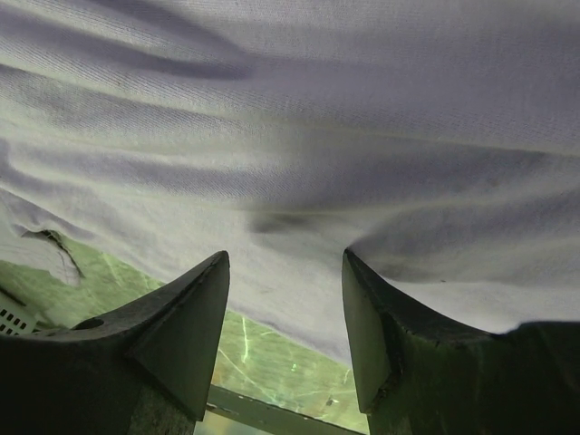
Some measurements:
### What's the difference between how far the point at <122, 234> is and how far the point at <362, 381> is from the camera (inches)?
approx. 4.1 inches

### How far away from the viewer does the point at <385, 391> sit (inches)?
approx. 3.0 inches

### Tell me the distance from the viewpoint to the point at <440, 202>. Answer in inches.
approx. 4.6 inches

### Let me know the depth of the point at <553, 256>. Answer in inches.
approx. 4.5 inches

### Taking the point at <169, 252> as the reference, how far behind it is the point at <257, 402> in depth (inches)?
approx. 7.3 inches

